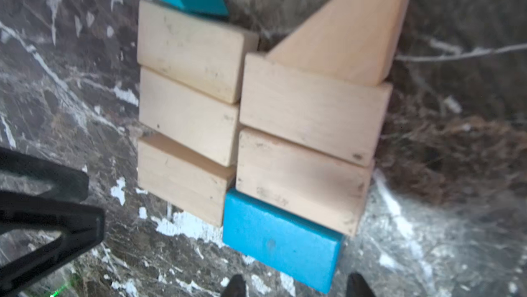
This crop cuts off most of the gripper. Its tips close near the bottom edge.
Query: How far away along the pointing direction is the wooden block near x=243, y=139 from the gripper fingertips, in cm? Just the number.
Result: 5.2
Query: What's the planar correction from the current tool axis to the wooden block, in cm?
Result: 2.4 to the left / 2.6 up
